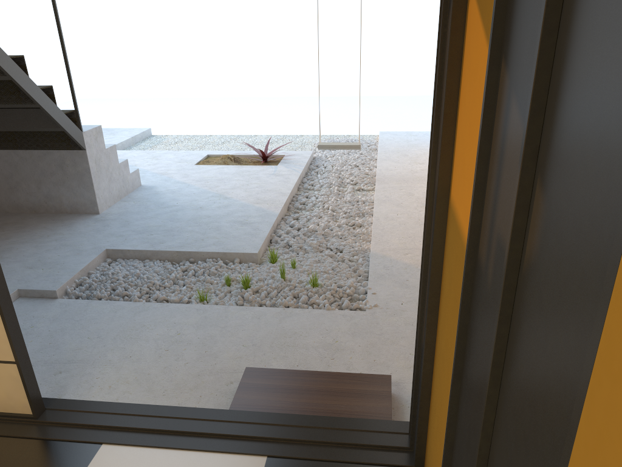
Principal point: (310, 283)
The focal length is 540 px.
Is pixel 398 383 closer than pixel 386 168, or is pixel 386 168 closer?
pixel 398 383

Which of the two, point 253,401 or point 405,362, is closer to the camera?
point 253,401

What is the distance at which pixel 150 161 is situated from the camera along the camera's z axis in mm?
6673

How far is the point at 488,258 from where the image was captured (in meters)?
1.04

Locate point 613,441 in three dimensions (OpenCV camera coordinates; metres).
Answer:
(0.24, 0.12, 0.43)

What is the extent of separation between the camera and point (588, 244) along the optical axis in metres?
0.54

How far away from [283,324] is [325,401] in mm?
879

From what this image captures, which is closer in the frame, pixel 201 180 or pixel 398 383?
pixel 398 383

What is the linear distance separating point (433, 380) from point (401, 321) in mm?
1418

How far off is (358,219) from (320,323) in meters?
1.92

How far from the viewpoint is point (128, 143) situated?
8.01 metres

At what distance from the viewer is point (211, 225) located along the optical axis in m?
4.54

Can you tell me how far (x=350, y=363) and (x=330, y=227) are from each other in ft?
6.86

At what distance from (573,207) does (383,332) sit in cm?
250

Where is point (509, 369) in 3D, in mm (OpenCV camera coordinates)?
(314, 135, 850)

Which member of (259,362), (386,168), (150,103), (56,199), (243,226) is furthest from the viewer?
(150,103)

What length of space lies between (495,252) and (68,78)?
4.41 metres

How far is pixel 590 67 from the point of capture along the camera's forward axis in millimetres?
557

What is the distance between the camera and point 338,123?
12945mm

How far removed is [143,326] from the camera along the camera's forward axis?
3184 mm

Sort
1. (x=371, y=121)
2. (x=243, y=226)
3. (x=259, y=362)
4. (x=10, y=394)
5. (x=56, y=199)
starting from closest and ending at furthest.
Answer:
(x=10, y=394)
(x=259, y=362)
(x=243, y=226)
(x=56, y=199)
(x=371, y=121)

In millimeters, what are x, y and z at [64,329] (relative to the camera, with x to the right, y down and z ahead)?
(-1462, 270, 3175)

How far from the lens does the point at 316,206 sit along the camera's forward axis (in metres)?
5.28
